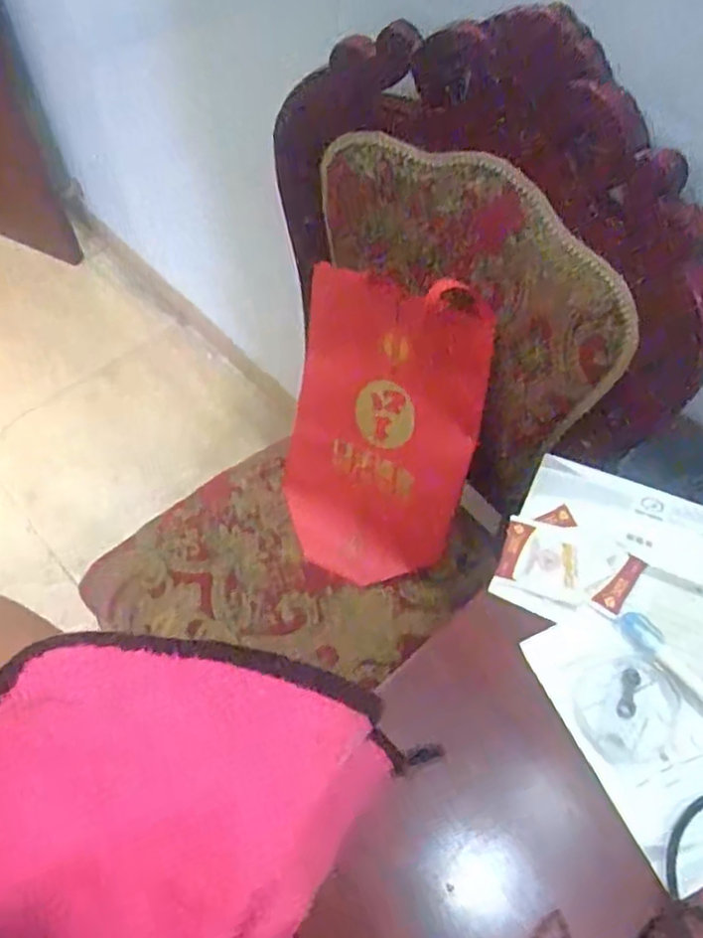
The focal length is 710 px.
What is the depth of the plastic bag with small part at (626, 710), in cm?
59.5
